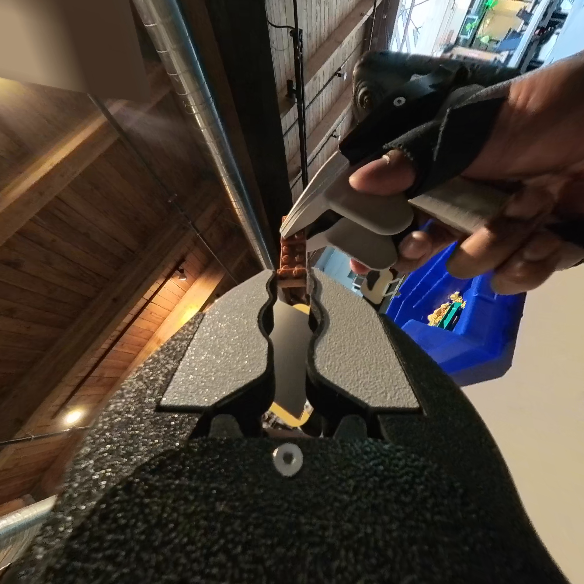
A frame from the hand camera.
farther one between the blue bin @ (467, 347) and the point at (372, 251) = The blue bin @ (467, 347).
farther one between the point at (236, 36) and the point at (579, 425) = The point at (236, 36).
farther one between the point at (313, 429) and the point at (235, 203) = The point at (235, 203).
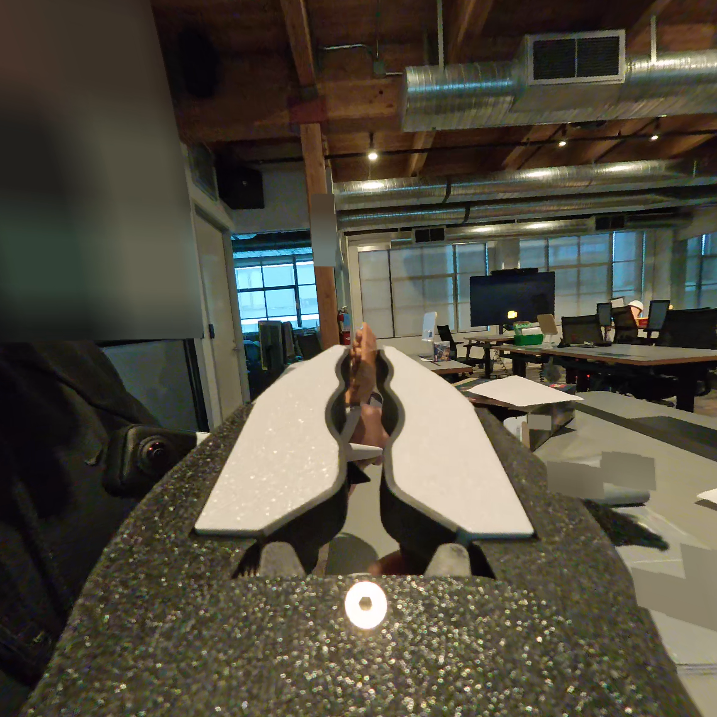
farther one between the point at (261, 161) and the table @ (678, 463) = The point at (261, 161).
farther one between the point at (383, 1) and the point at (69, 558) = The point at (383, 1).
farther one between the point at (201, 8) and the point at (571, 374) = The point at (571, 374).
